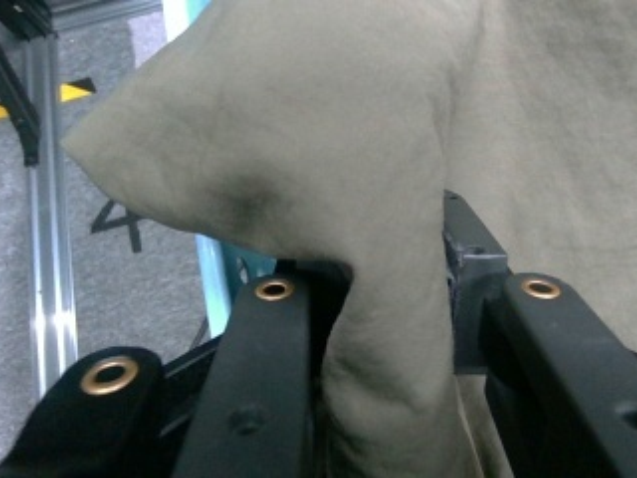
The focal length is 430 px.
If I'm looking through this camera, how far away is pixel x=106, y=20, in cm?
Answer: 113cm.
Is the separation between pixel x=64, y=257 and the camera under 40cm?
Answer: No.
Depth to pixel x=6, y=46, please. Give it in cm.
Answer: 113cm.
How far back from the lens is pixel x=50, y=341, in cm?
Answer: 89cm.
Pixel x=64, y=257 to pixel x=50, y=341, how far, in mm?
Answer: 170mm.
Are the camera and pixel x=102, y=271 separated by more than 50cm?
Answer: Yes.
